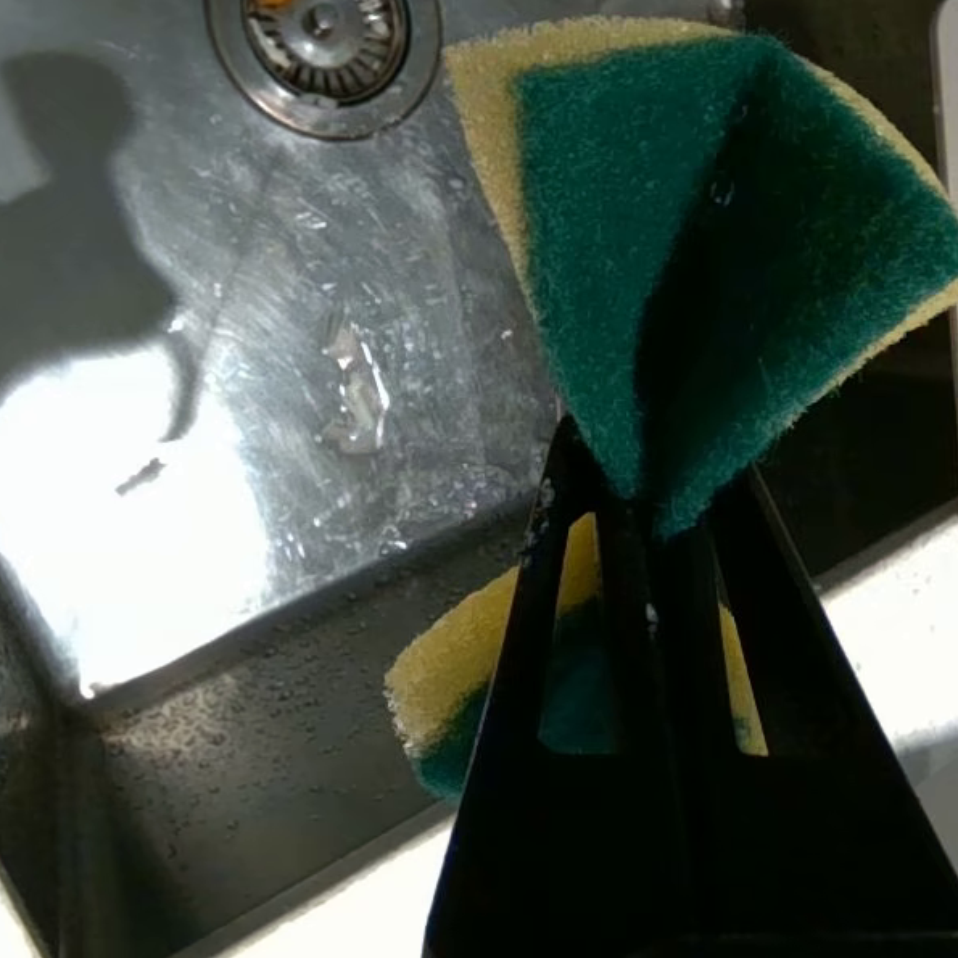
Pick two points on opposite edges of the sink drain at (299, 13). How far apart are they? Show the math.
Actual size ≈ 11.3 cm
Endpoints: (208, 13), (438, 13)
Size in pixels = 438 - 208 = 230 px
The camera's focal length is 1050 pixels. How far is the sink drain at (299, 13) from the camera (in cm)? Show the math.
Distance = focal length × actual size / size in pixels = 1050 × 11.3 / 230 = 51.6 cm
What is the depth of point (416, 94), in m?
0.532
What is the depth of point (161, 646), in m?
0.491
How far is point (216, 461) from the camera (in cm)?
49.8
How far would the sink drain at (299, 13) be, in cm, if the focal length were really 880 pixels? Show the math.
Distance = focal length × actual size / size in pixels = 880 × 11.3 / 230 = 43.2 cm
